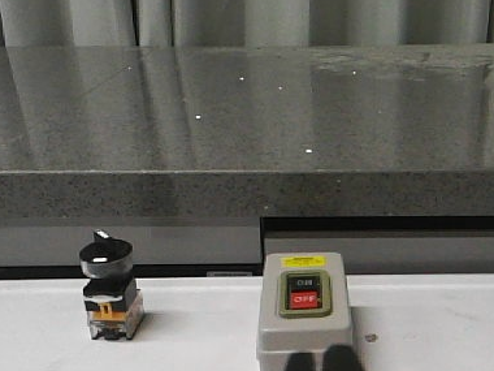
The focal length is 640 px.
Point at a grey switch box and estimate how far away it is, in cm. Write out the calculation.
Position in the image: (303, 309)
Edges: (259, 324), (351, 320)
Apparent size = sqrt((351 - 259)**2 + (324 - 320)**2) = 92 px
Real size ~ 5.7 cm
Depth = focal length * real size / apparent size = 640 * 5.7 / 92 = 39.7 cm
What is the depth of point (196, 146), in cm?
57.5
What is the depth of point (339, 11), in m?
1.114
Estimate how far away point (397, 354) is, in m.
0.449
